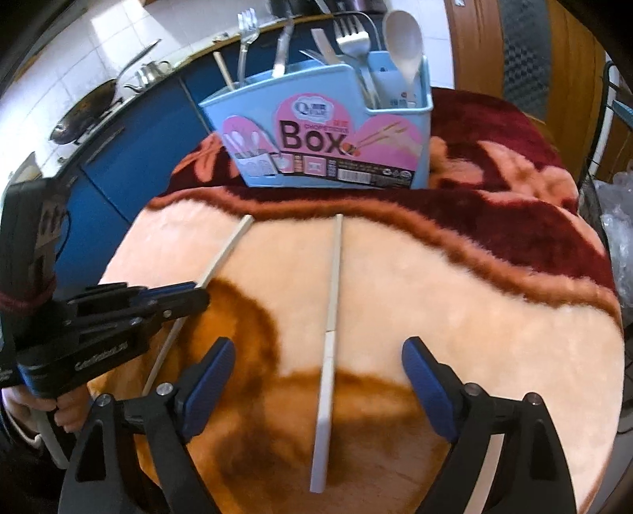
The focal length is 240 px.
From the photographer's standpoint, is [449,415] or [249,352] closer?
[449,415]

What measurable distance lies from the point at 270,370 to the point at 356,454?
6.8 centimetres

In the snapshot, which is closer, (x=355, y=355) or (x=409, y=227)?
(x=355, y=355)

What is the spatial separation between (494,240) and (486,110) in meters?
0.275

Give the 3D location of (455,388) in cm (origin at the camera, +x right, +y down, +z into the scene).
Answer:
(4.9, 4.1, 6.9)

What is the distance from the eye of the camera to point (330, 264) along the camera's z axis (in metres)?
0.158

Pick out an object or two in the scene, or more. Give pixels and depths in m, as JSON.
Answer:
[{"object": "box", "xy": [328, 134], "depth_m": 0.157}]

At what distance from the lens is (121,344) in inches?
3.43

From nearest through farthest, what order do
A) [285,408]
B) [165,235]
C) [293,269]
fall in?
[285,408]
[293,269]
[165,235]

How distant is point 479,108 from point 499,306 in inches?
12.76

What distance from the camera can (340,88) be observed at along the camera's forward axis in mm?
121

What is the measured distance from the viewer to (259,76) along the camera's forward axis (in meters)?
0.174

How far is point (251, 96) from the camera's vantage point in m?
0.141

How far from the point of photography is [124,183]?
512 millimetres

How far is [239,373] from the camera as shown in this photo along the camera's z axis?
134mm

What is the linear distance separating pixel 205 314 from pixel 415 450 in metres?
0.163

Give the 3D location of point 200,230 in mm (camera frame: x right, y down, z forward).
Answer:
(-115, -44, 218)

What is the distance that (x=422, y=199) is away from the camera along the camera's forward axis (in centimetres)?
16.7
